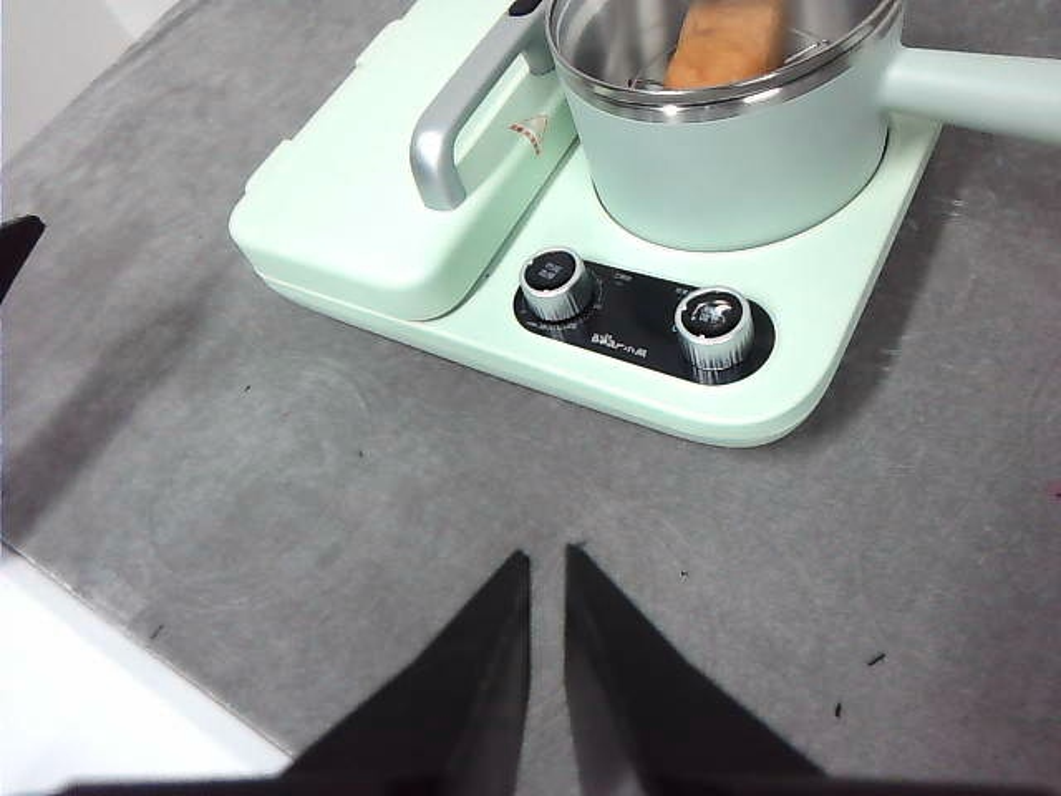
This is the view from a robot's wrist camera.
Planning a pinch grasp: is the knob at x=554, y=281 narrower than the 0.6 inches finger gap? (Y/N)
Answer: N
